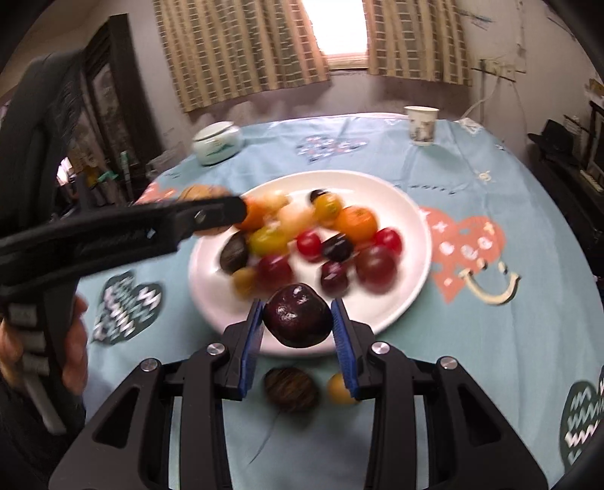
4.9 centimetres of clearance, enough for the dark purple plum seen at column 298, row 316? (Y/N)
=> Y
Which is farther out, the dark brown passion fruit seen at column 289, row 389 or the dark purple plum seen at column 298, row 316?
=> The dark brown passion fruit
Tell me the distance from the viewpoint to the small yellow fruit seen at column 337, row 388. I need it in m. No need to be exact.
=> Approximately 0.14 metres
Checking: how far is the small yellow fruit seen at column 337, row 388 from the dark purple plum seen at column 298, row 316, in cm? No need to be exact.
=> Approximately 8 centimetres
